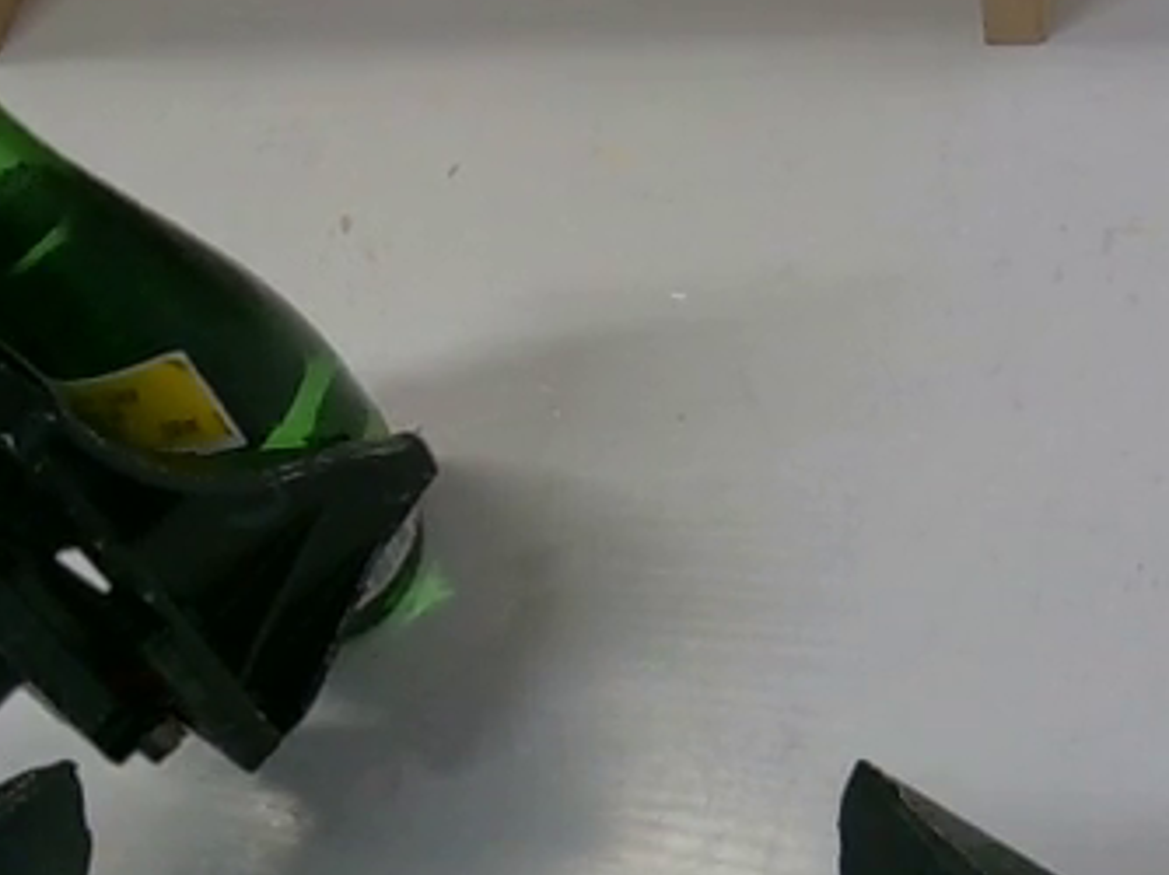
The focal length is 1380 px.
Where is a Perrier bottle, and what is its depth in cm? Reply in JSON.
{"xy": [176, 355], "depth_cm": 25.5}
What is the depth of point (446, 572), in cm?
36.8
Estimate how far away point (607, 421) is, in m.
0.36
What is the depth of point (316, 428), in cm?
28.6
